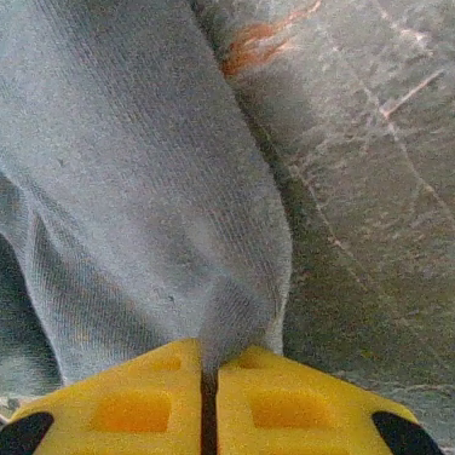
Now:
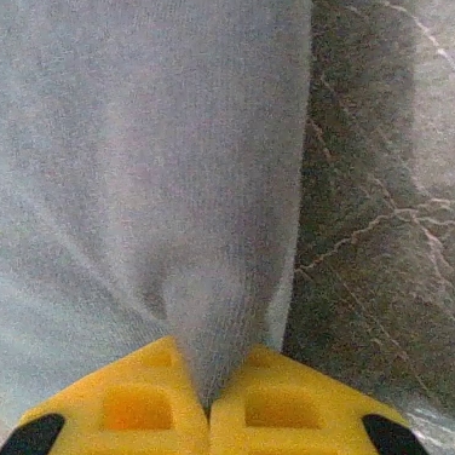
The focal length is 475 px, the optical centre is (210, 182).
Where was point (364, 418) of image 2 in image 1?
on the gripper
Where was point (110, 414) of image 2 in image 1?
on the gripper
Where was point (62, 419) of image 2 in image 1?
on the gripper
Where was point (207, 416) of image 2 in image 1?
on the gripper
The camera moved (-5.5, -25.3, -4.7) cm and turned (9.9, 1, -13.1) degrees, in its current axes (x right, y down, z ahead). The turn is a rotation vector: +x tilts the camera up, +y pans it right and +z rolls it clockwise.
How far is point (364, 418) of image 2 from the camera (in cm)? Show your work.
Match in image 1: it moves with the camera, so can't triangulate
Depth ≈ 6.2 cm
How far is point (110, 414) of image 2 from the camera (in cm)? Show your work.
Match in image 1: it moves with the camera, so can't triangulate
Depth ≈ 6.9 cm
